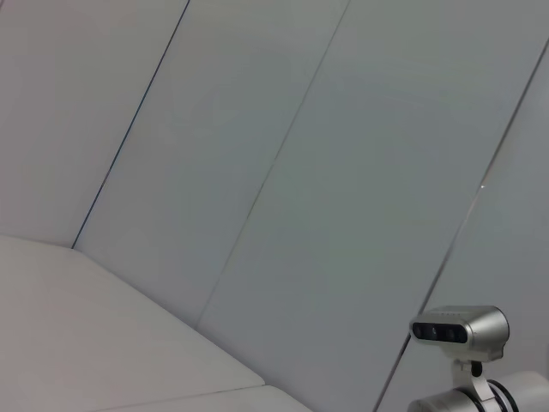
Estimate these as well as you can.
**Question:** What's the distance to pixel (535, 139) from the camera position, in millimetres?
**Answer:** roughly 806 millimetres

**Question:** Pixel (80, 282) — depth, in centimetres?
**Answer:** roughly 96.9 centimetres

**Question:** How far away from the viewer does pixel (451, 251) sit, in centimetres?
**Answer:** roughly 83.1 centimetres

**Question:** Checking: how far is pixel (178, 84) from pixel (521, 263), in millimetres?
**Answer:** roughly 753 millimetres

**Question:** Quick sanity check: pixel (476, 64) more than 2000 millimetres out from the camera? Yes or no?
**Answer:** no

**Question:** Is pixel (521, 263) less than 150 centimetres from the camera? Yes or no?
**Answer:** yes

